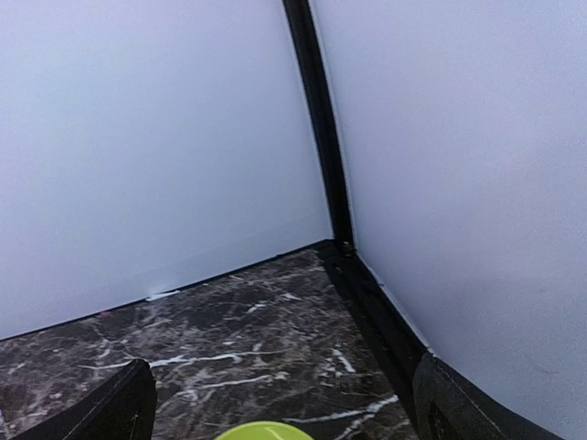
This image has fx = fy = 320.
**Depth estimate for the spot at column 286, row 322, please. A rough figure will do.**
40 cm.

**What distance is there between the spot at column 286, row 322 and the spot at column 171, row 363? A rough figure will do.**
16 cm.

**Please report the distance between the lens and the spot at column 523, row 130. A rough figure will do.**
14 cm.

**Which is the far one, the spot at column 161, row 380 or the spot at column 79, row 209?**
The spot at column 79, row 209.

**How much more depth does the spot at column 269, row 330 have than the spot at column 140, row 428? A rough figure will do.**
31 cm.

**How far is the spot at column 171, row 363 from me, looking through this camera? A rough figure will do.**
37 cm.

